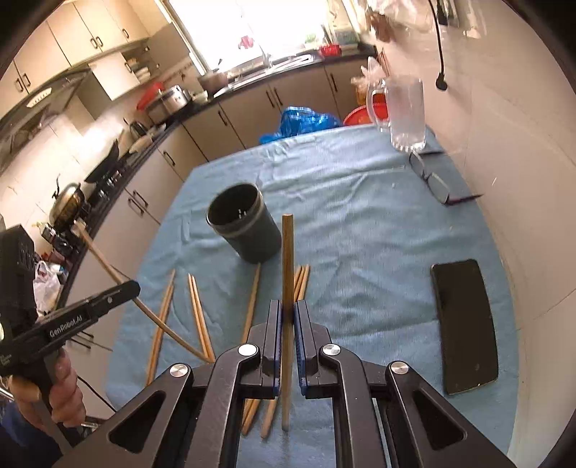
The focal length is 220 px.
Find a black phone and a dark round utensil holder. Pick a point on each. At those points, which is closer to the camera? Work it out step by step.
Black phone: at (464, 324), depth ~ 17.8 cm
Dark round utensil holder: at (244, 223), depth ~ 27.1 cm
Comparison: 17.8 < 27.1
Answer: black phone
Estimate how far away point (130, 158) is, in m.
1.182
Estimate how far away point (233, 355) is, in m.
0.072
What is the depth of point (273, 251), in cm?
33.6
